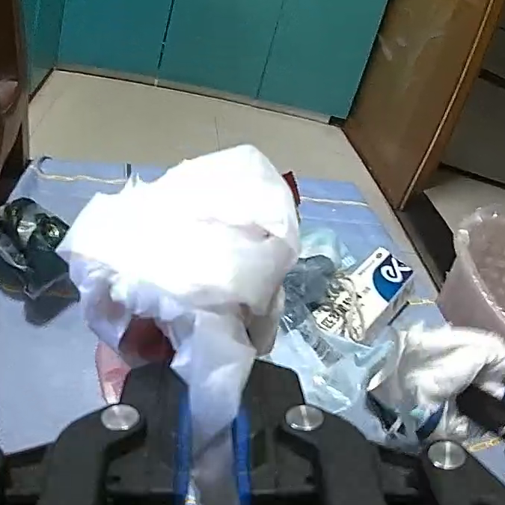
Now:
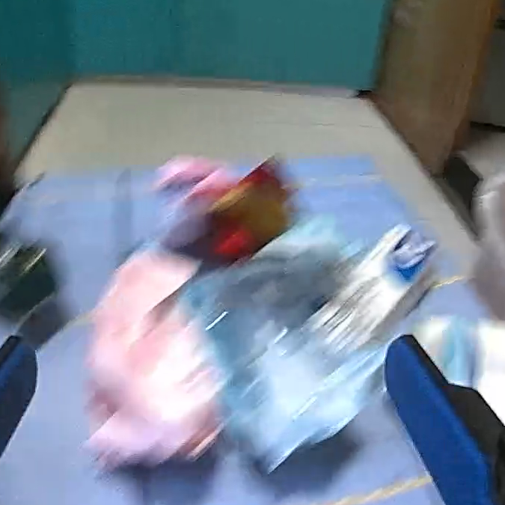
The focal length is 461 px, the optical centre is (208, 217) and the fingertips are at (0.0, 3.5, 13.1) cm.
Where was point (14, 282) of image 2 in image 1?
[31, 254]
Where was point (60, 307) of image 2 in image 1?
[71, 285]
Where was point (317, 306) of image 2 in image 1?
[313, 307]
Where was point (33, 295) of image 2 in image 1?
[49, 269]
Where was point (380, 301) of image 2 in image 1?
[366, 310]
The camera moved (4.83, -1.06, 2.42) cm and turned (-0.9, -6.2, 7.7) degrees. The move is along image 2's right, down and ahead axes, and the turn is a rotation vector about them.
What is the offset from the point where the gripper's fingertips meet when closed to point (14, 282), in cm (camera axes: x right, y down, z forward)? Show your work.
In image 1: (31, 254)
Lens distortion: too large to triangulate
Estimated depth ≈ 27.6 cm
Right of the camera ≈ -12.5 cm
Down from the camera ≈ 4.2 cm
Offset = (right, down, depth) - fingertips = (-12.5, 4.2, 27.6) - (0.0, 3.5, 13.1) = (-12.5, 0.7, 14.5) cm
If I closed now, would that point be between the fingertips? no
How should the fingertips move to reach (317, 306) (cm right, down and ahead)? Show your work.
In image 1: (313, 307)
Lens distortion: small
With the camera's turn undone = (313, 307) rotated by (0.9, 6.2, -7.7) degrees = (378, 284)
Parallax in x = 378 - 317 = 61 px
Pixels from centre = 378 - 208 = 170 px
Depth = (focal length * move right - pixels from centre * move ahead) / parallax = (461 * 4.83 - 170 * 2.42) / 61 = (2226.63 - 411.4) / 61 = 1815.23 / 61 = 29.8 cm
Right of the camera ≈ 7.3 cm
Down from the camera ≈ 6.0 cm
Offset = (right, down, depth) - fingertips = (7.3, 6.0, 29.8) - (0.0, 3.5, 13.1) = (7.3, 2.5, 16.7) cm
If I closed now, would that point be between the fingertips? no
